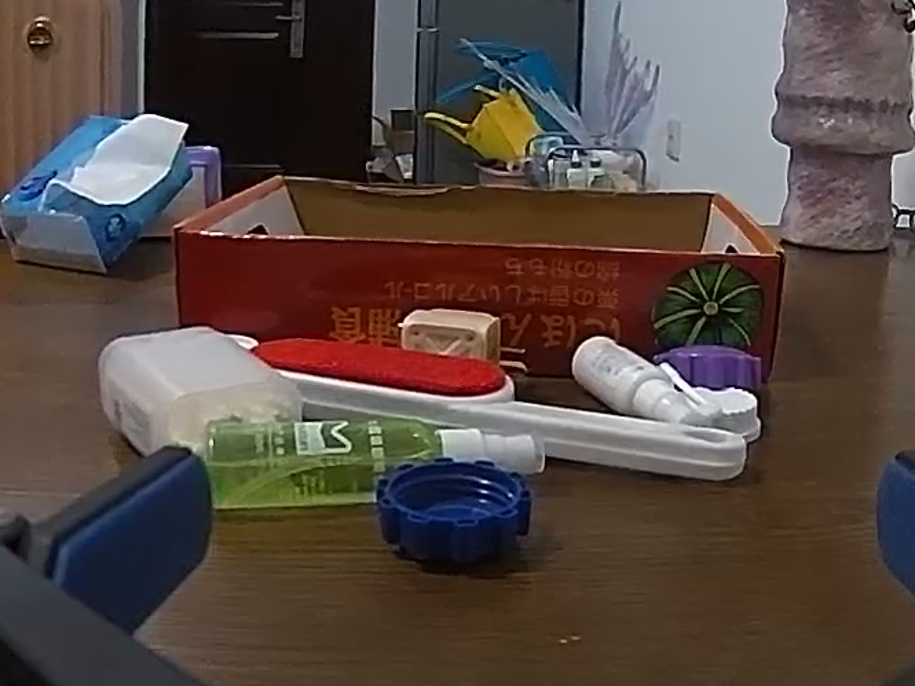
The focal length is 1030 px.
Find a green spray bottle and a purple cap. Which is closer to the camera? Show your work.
Green spray bottle: at (326, 443), depth ≈ 36.3 cm
Purple cap: at (718, 363), depth ≈ 48.4 cm
Depths: 36.3 < 48.4
Closer: green spray bottle
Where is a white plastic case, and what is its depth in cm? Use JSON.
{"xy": [189, 388], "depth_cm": 37.6}
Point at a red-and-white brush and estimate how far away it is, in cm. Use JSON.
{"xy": [491, 382], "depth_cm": 44.2}
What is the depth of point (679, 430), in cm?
42.0
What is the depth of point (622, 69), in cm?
285.9
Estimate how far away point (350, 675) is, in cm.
26.4
